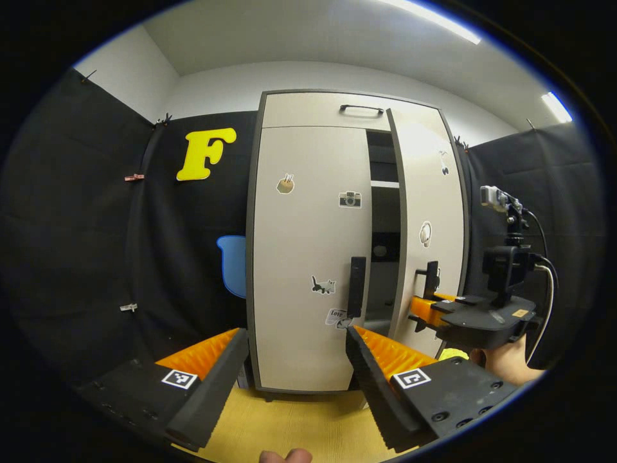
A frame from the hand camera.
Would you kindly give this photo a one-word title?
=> Cabinet
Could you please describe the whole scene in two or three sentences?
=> A wide fisheye view shows a tall, pale cabinet with dark edges and a few stickers, standing in front of black curtains. A yellow letter F and a blue shape hang on the curtain to the left, and the gripper's orange-tipped fingers reach in from below. On the right, a hand holds another gripper device with a camera mounted on it, close to one of the cabinet's doors.
Which sits further from the lens, the top handle at <362, 108> or the spot at <258, 89>?
=> spot at <258, 89>
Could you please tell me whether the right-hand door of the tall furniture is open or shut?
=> Partly open
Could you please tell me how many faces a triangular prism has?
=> Five faces
